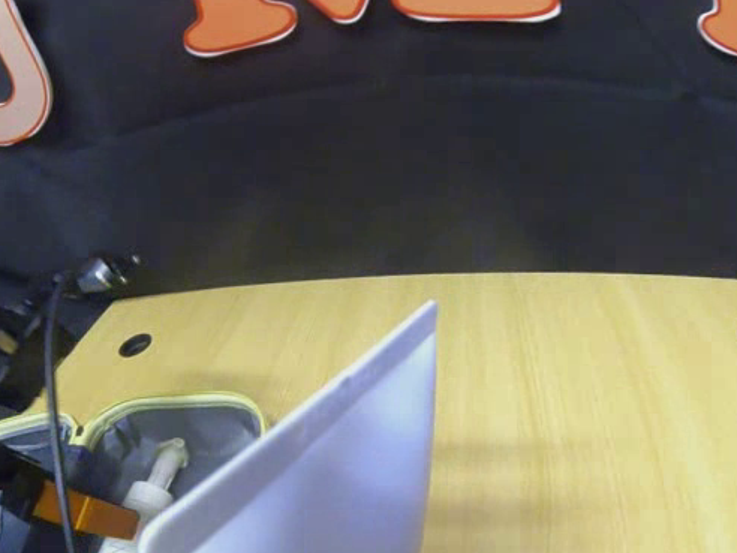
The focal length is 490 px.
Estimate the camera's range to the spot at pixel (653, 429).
37.6 cm

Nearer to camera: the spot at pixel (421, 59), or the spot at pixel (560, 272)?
the spot at pixel (421, 59)

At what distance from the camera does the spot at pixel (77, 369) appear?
60.8 cm

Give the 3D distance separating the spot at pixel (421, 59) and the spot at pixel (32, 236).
59.3 cm

